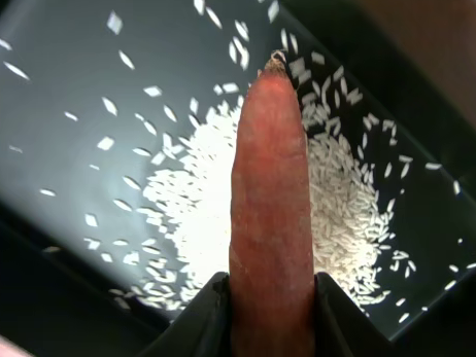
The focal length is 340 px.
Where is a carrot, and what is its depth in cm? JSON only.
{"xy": [272, 281], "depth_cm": 7.8}
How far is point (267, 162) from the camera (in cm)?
8.3
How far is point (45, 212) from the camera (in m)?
0.16
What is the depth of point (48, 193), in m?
0.16
